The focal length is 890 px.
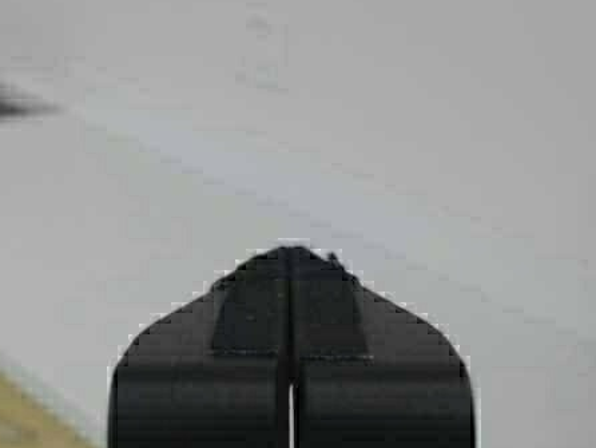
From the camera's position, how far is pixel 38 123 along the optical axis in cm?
163.8

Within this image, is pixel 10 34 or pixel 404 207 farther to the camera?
pixel 10 34

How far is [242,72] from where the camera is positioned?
1.360 metres

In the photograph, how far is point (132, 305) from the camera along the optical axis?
1052mm

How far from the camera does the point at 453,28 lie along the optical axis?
3.585ft

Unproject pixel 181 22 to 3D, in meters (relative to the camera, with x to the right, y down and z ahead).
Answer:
(-0.187, -0.323, 1.427)

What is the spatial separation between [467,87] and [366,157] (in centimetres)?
19.1

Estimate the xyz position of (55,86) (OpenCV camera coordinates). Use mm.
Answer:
(-465, -264, 1709)

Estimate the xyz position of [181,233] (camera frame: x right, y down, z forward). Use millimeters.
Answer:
(-165, 13, 1252)

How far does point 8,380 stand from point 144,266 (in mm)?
235

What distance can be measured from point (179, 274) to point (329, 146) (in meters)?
0.297

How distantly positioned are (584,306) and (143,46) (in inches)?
33.40

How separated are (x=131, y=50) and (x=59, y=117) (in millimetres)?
251

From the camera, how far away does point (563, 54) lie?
1.003 m

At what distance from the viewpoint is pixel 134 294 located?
42.38 inches

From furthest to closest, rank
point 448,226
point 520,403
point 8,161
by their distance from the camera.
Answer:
point 8,161, point 448,226, point 520,403

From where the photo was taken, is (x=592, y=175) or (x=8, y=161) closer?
(x=592, y=175)

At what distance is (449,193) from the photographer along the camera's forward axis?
45.31 inches

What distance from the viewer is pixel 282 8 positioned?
1276 millimetres

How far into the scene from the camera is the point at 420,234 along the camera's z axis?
1197 mm

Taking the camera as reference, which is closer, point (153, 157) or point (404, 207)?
point (404, 207)

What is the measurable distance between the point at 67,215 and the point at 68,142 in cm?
32.3

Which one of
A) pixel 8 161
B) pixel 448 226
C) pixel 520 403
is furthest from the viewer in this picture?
pixel 8 161
